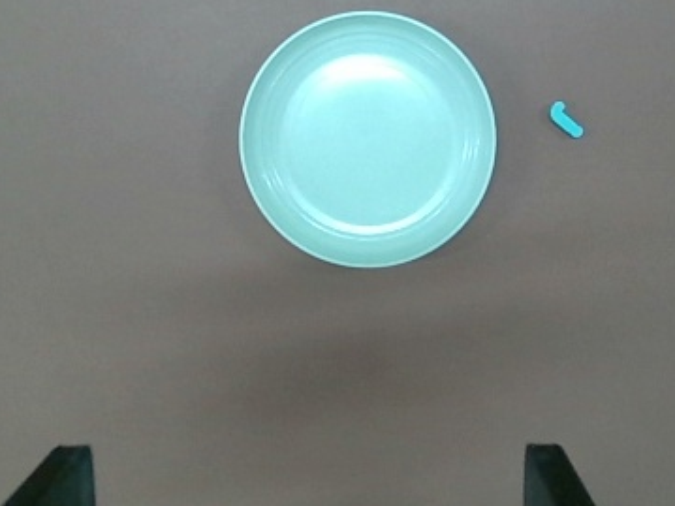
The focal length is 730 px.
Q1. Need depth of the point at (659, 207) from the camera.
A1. Approx. 58.4cm

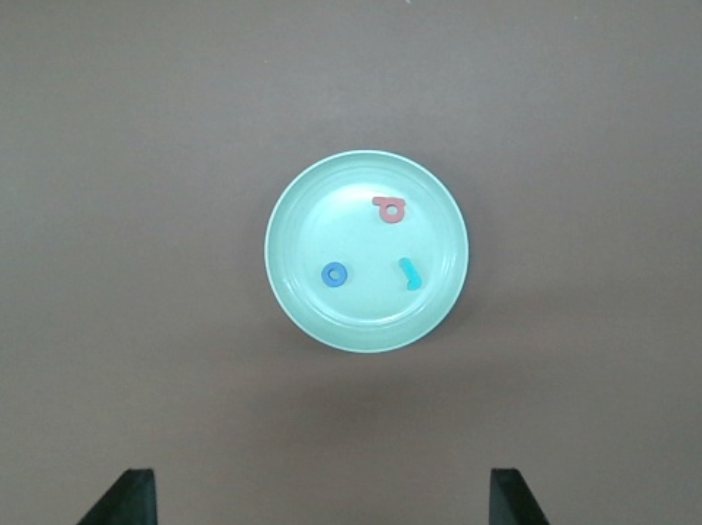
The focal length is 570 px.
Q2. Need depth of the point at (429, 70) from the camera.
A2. Approx. 54.9cm

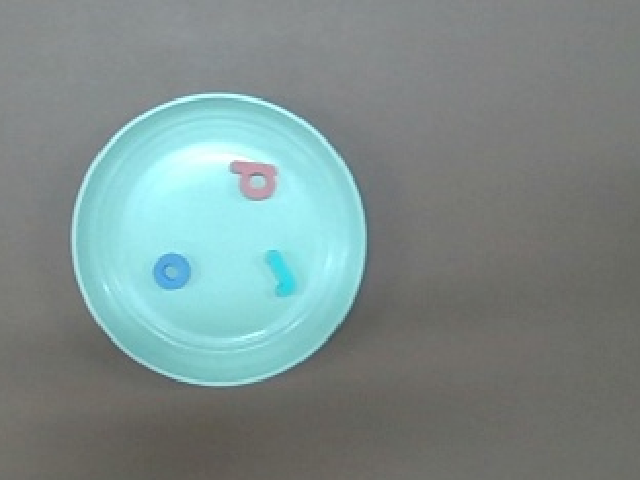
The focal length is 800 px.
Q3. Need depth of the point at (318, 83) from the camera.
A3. Approx. 55.2cm

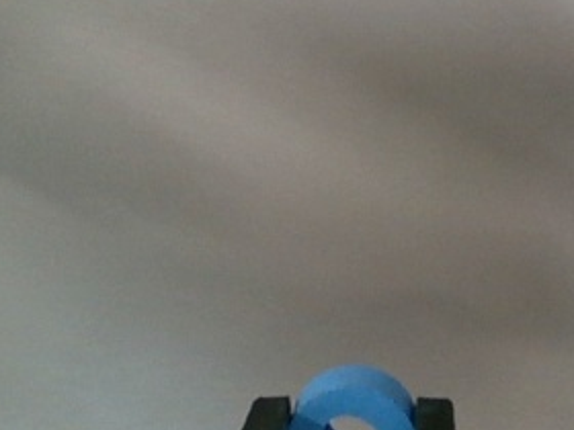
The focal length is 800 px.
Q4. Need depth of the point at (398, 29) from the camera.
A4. Approx. 19.8cm

